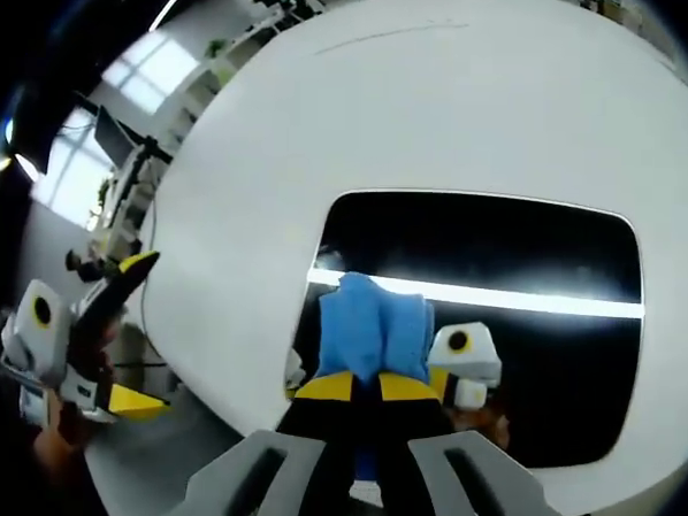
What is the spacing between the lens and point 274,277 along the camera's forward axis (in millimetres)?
189

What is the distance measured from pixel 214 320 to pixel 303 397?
0.170 meters

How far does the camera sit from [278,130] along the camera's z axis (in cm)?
27.3

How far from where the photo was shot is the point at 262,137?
0.286 m

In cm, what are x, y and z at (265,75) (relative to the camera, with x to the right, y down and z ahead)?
(-19.1, -43.5, 43.3)

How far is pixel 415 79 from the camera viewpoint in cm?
20.2

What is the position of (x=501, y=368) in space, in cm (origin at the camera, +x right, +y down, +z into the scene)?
(8.0, 5.6, 9.5)

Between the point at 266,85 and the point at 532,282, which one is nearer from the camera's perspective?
the point at 532,282

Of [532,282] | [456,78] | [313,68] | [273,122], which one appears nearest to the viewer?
[532,282]

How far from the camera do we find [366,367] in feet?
0.335

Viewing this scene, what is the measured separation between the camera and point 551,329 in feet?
0.287

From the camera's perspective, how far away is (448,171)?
0.497ft

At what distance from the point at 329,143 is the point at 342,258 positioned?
127mm

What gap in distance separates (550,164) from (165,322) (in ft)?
1.483

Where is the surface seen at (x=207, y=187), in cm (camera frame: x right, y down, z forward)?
(-20.7, -10.7, 31.5)

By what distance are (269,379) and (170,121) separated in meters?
5.473

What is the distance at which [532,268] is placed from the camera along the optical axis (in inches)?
4.04

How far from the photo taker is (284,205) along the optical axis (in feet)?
0.697

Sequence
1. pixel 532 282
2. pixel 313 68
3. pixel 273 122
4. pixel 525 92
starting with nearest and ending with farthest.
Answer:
pixel 532 282
pixel 525 92
pixel 273 122
pixel 313 68

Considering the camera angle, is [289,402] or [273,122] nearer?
[289,402]

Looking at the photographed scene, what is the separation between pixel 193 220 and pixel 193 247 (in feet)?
0.175

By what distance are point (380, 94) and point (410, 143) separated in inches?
3.63

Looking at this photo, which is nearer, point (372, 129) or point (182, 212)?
point (372, 129)
